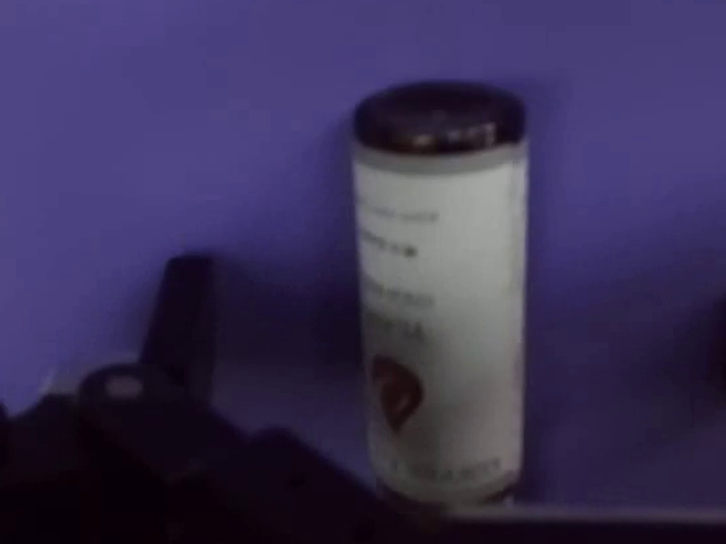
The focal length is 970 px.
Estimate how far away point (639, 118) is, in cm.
14.6
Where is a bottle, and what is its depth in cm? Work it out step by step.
Location: (444, 302)
Endpoints: (360, 298), (524, 291)
Apparent size = sqrt((524 - 360)^2 + (298 - 291)^2) = 164 px
Actual size ≈ 2.3 cm
Distance = focal length * actual size / apparent size = 970 * 2.3 / 164 = 13.6 cm
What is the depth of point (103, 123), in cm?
15.0
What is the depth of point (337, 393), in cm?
16.7
